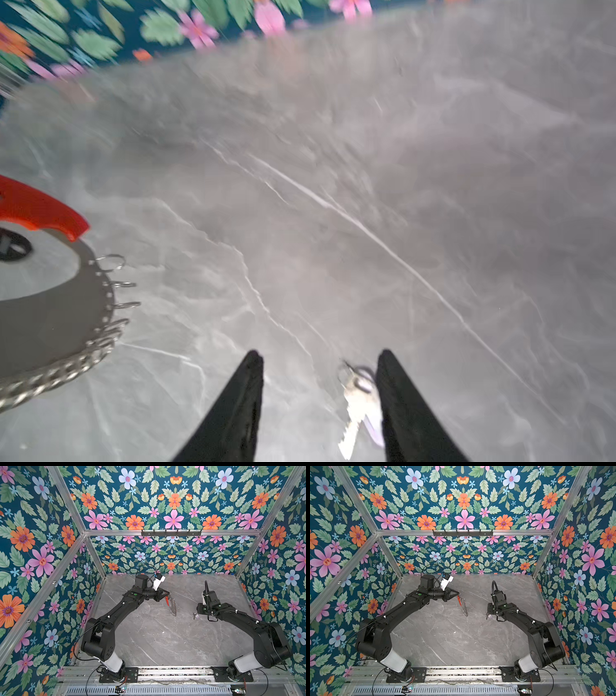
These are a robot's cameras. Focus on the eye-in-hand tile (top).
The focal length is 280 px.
1. how far till the fingertips are even with the keys seen at <358, 404>
6.4 cm
2. Am I to the right of the keys seen at <358, 404>, meaning I should slide left?
No
